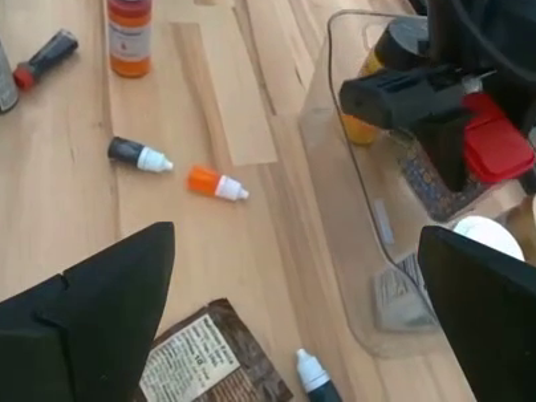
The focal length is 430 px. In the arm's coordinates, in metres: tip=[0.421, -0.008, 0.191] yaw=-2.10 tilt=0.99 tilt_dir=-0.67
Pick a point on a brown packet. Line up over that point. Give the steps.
Brown packet: at (210, 366)
Where the gripper would land: (210, 374)
Gap right in the picture: about 0.000 m
Gap up in the picture: about 0.004 m
Picture right, in the arm's axes = (cos(yaw), sin(yaw)) = (cos(-2.10), sin(-2.10)) = (-0.505, -0.863)
Picture up, in the arm's axes = (-sin(yaw), cos(yaw)) = (0.863, -0.505)
Move = gap right * picture right + gap up * picture up = 0.000 * (-0.505, -0.863) + 0.004 * (0.863, -0.505) = (0.003, -0.002) m
Target = tip + move = (0.421, -0.008) + (0.003, -0.002) = (0.424, -0.010) m
Length of the move = sqrt(0.003^2 + (-0.002)^2) = 0.004 m
Lined up to begin with (within 0.02 m)? 0.004 < 0.02, so yes
